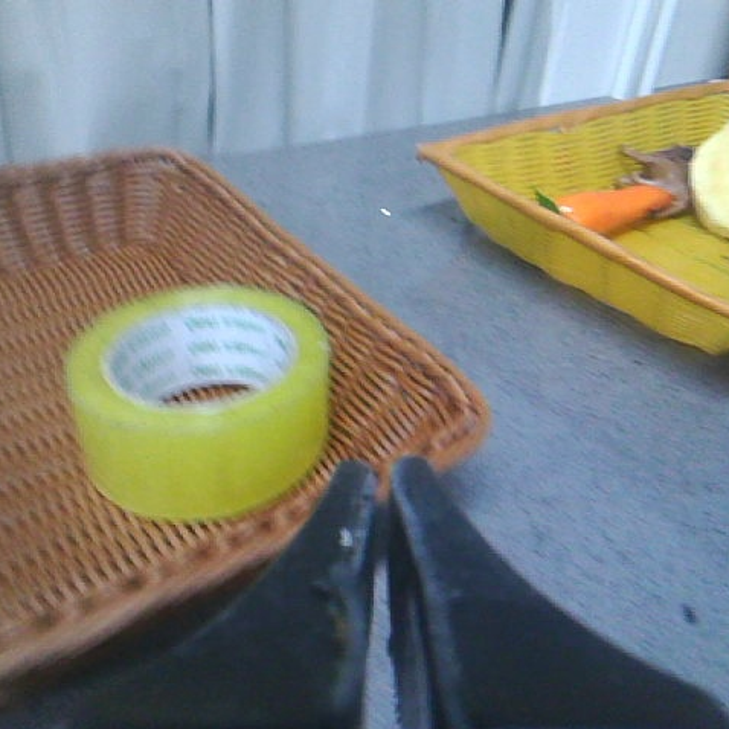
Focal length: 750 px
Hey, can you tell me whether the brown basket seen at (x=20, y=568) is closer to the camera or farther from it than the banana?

closer

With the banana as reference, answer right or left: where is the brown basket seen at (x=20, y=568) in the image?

left

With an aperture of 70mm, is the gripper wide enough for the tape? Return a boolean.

false

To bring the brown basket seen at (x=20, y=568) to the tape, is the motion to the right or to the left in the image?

right

